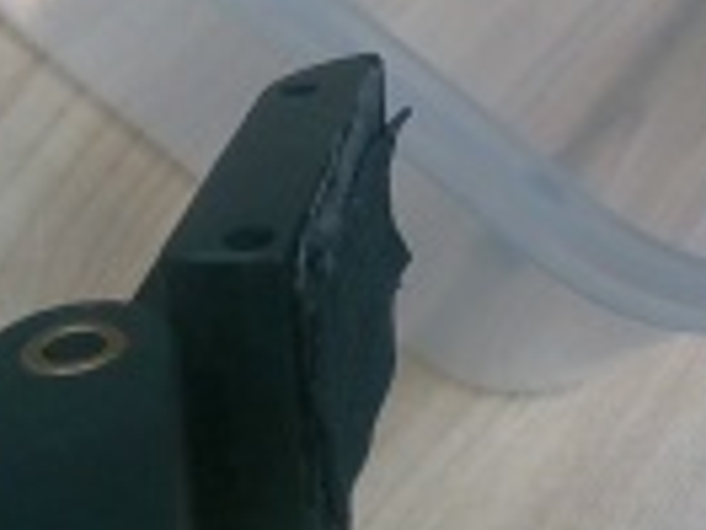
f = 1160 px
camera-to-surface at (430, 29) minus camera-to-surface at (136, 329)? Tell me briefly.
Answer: The surface at (430, 29) sits 14.9 centimetres further back.
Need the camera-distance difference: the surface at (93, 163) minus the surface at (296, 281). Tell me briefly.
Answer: by 13.7 centimetres
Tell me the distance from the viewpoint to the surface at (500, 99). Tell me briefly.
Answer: Around 22.7 centimetres.
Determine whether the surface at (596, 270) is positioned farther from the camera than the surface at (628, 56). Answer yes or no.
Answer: no
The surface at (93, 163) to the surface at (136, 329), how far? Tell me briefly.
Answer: Around 14.3 centimetres, point to point.
